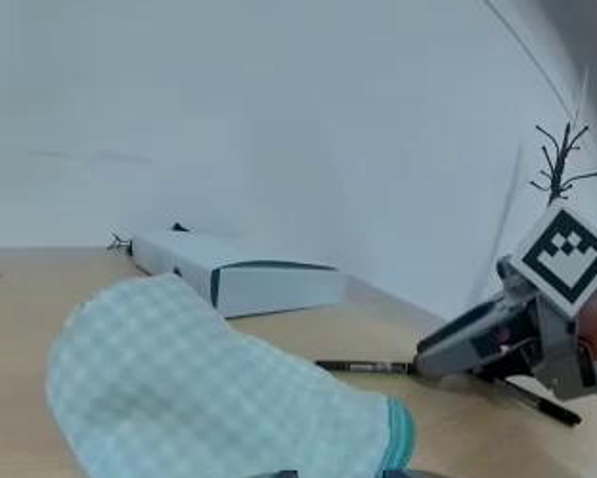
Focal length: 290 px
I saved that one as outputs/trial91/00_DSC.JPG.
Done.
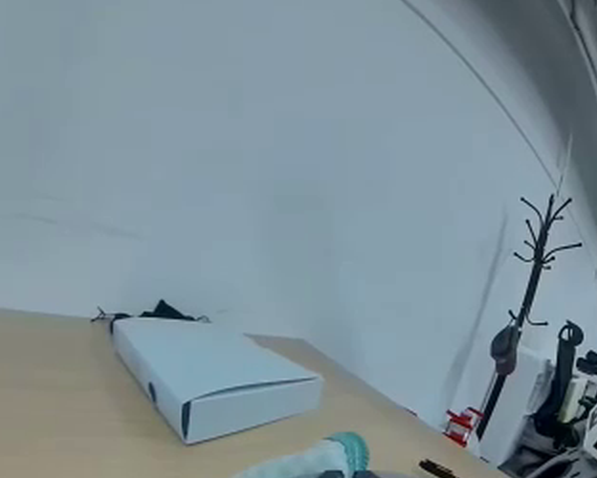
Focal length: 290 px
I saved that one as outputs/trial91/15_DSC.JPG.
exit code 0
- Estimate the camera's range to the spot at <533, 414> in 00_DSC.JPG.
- 0.187m.
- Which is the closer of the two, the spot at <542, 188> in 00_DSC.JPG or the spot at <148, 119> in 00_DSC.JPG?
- The spot at <148, 119> in 00_DSC.JPG.
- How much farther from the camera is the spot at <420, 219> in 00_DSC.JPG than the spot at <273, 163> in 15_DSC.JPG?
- 0.260m.
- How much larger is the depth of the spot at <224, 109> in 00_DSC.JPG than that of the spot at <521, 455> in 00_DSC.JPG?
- 0.644m.
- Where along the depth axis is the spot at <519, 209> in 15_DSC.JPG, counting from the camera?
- 1.469m.
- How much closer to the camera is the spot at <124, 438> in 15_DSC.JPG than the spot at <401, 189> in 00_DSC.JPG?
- 0.794m.
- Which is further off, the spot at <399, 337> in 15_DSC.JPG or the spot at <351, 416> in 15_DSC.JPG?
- The spot at <399, 337> in 15_DSC.JPG.
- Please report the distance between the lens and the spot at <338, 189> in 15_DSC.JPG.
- 0.940m.
